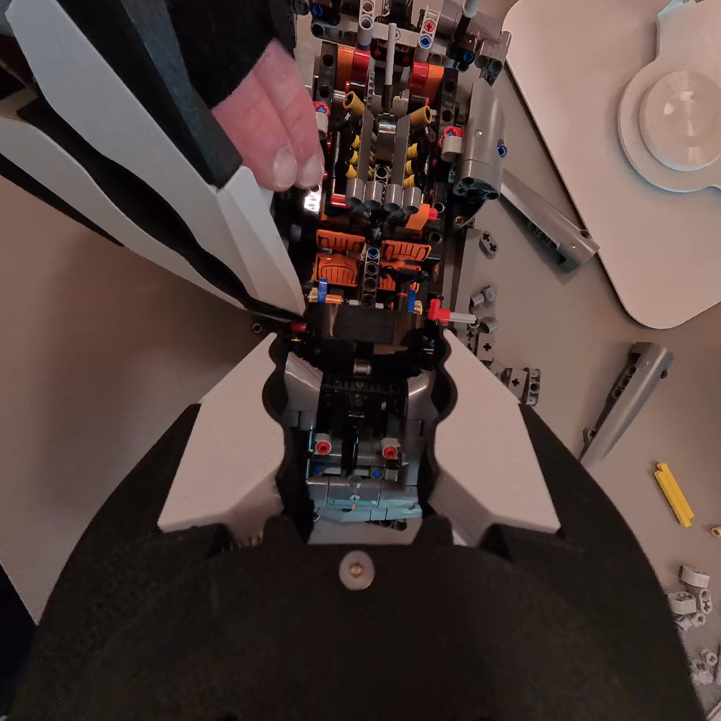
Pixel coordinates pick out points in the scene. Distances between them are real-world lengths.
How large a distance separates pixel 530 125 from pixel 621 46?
78 mm

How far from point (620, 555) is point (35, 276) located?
25.8 centimetres

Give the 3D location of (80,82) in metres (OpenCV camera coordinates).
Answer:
(-0.060, -0.059, 0.064)

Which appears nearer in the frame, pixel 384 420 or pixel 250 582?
pixel 250 582

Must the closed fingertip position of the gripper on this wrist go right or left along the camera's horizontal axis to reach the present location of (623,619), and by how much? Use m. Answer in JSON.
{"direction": "right", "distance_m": 0.041}

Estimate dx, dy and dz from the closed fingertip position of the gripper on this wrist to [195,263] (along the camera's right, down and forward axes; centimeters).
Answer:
(-5.9, -2.0, -4.5)

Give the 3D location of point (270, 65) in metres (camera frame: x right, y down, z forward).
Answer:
(-0.024, -0.079, 0.081)

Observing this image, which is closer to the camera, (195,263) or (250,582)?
(250,582)

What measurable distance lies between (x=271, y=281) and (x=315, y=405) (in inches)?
2.06

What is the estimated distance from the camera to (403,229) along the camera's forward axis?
140 mm

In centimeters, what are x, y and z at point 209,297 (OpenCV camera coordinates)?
(-8.5, -3.5, 17.1)

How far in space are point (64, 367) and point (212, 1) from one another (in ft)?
0.588

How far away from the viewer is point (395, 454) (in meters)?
0.136

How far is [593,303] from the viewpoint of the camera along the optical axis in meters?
0.193

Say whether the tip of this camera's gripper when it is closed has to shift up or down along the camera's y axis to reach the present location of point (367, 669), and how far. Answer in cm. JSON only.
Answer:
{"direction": "down", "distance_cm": 5.5}

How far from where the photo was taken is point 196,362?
170 mm

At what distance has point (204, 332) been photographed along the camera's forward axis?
170 millimetres

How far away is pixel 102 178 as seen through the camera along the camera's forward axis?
0.088 meters

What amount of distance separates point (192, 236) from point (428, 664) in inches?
4.82

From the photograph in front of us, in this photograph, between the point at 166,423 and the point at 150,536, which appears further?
the point at 166,423

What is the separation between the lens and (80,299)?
0.164 meters

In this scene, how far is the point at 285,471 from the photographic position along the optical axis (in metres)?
0.071

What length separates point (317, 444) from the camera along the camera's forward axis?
0.437 ft

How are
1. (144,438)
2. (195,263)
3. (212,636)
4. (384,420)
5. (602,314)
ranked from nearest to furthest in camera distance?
(212,636)
(195,263)
(384,420)
(144,438)
(602,314)

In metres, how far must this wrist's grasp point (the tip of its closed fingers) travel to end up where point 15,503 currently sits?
0.204

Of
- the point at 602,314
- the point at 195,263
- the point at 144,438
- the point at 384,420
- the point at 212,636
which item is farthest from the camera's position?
the point at 602,314

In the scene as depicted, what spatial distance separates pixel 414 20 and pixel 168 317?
224 millimetres
